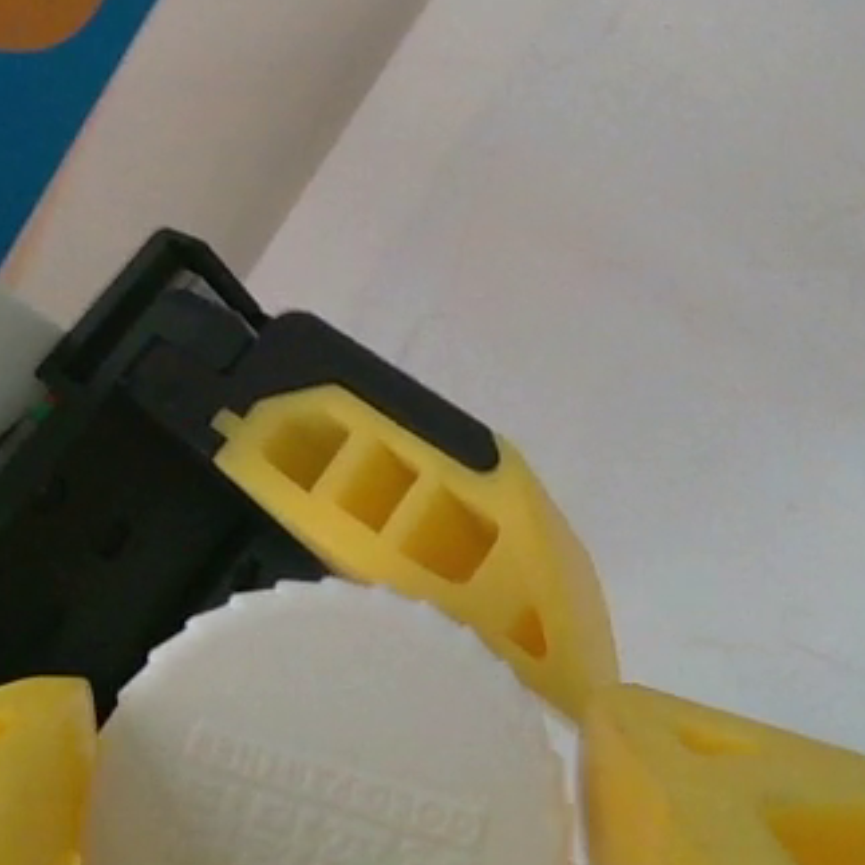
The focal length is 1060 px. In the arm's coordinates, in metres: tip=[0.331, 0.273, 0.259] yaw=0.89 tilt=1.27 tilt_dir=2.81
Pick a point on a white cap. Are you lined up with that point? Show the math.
White cap: pixel (336, 815)
Going straight down, the gripper lands at: (341, 729)
Gap right in the picture ~ 0.004 m
Gap up in the picture ~ -0.008 m
Picture right, in the arm's axes = (cos(yaw), sin(yaw)) = (cos(0.89), sin(0.89)) = (0.629, 0.777)
Picture up, in the arm's axes = (-sin(yaw), cos(yaw)) = (-0.777, 0.629)
Move = gap right * picture right + gap up * picture up = 0.004 * (0.629, 0.777) + (-0.008) * (-0.777, 0.629) = (0.009, -0.002) m
New position = tip + move = (0.331, 0.273) + (0.009, -0.002) = (0.340, 0.271) m
Length of the move = sqrt(0.009**2 + (-0.002)**2) = 0.009 m
Lined up (within 0.02 m)? 0.009 < 0.02, so yes
